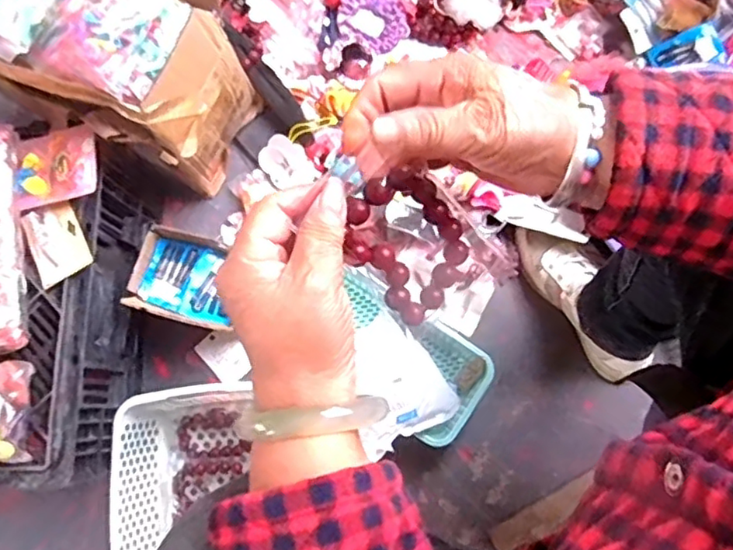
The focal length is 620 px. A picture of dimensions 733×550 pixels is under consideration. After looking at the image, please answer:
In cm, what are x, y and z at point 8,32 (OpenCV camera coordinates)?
(-32.4, -22.0, 58.1)

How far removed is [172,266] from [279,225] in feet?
1.596

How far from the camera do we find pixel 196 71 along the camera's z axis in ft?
2.223

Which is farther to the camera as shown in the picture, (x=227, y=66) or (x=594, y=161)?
(x=227, y=66)

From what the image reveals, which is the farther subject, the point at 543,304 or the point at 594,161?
the point at 543,304

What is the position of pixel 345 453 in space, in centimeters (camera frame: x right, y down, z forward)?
(-1.0, 8.5, 29.5)

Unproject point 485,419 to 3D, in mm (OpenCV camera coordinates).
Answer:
(155, 188, 792)

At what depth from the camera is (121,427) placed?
2.417 feet

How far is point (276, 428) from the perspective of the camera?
0.292 metres

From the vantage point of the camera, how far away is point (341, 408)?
296 millimetres

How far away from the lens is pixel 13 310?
24.52 inches

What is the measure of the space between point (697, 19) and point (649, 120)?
669 mm

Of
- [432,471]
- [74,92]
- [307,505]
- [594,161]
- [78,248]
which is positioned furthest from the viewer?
[432,471]

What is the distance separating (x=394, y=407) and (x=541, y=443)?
0.217 meters

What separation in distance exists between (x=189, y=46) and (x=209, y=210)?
0.900ft

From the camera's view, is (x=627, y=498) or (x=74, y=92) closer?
(x=627, y=498)

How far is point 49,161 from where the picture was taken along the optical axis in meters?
0.675

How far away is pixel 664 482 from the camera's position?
0.258 metres

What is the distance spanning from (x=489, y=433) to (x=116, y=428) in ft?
1.479

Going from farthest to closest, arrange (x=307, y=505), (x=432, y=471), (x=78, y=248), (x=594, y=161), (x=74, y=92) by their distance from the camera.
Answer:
(x=432, y=471) > (x=78, y=248) > (x=74, y=92) > (x=594, y=161) > (x=307, y=505)

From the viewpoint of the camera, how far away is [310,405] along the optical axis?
0.289 m

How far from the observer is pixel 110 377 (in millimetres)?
739
